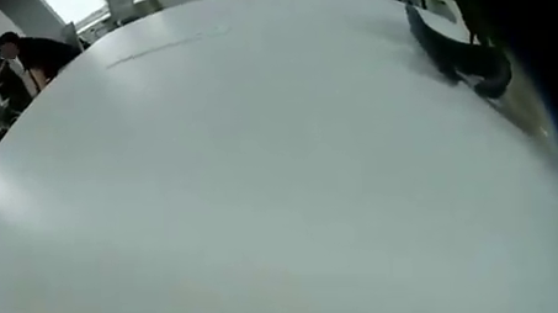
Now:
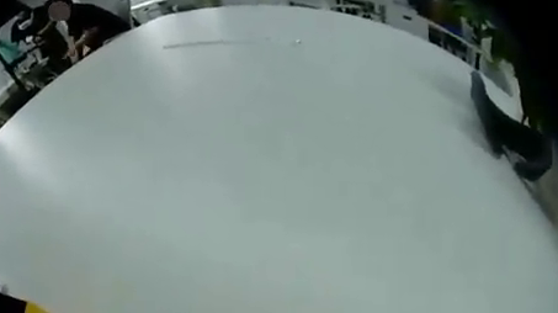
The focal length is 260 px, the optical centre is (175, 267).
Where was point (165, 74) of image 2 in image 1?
[119, 88]
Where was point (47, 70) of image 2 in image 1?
[10, 111]
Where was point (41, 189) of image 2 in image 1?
[22, 223]
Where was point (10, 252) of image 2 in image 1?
[3, 288]
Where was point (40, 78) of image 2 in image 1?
[4, 120]
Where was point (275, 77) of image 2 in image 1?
[222, 64]
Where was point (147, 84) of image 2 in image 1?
[104, 101]
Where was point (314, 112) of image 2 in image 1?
[265, 88]
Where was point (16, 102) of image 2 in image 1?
out of view
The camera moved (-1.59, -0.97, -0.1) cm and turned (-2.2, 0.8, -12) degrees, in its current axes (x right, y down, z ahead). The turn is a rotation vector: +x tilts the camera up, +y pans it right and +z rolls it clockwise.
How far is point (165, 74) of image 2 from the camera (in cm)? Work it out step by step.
In image 1: (119, 88)
Lens distortion: too large to triangulate
Depth ~ 33.8 cm
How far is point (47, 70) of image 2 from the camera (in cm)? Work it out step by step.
In image 1: (10, 111)
Lens distortion: too large to triangulate
Depth ~ 152.4 cm
